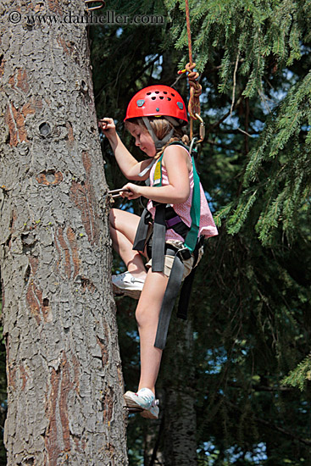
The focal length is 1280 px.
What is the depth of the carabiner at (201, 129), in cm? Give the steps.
Opposite edges: (197, 113), (199, 143)
True span ≈ 15.7 cm
Span in the image = sqrt((199 - 197)^2 + (143 - 113)^2) = 30 px
Distance = focal length * true span / span in the image = 1280 * 15.7 / 30 = 669.9 cm
